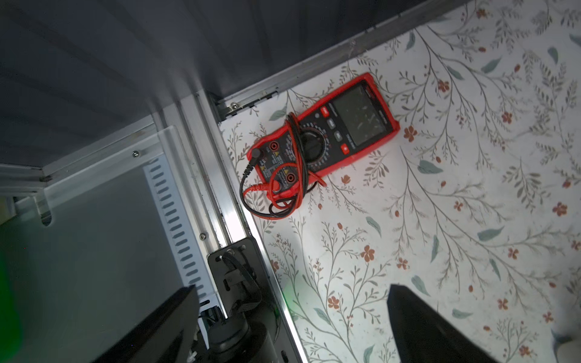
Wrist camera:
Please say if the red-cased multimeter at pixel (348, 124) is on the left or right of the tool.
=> right
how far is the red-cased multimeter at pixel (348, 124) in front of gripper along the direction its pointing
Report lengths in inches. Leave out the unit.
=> 6.9
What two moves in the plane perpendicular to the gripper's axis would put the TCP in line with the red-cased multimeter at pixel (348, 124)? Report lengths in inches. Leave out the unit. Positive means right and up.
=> (2.6, 1.4)
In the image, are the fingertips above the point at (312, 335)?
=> yes
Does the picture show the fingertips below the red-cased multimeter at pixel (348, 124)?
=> yes
